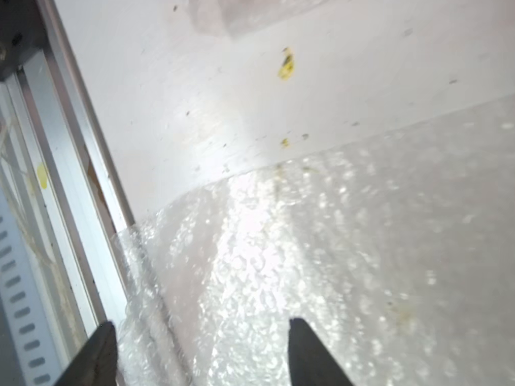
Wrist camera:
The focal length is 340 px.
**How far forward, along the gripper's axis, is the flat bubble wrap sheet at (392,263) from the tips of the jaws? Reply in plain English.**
Close to 6 centimetres.

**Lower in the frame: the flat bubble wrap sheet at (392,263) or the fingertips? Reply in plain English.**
The fingertips are lower in the frame.

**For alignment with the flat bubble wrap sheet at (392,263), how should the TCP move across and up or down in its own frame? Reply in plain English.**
You'd move 8 centimetres to the right and 3 centimetres down.

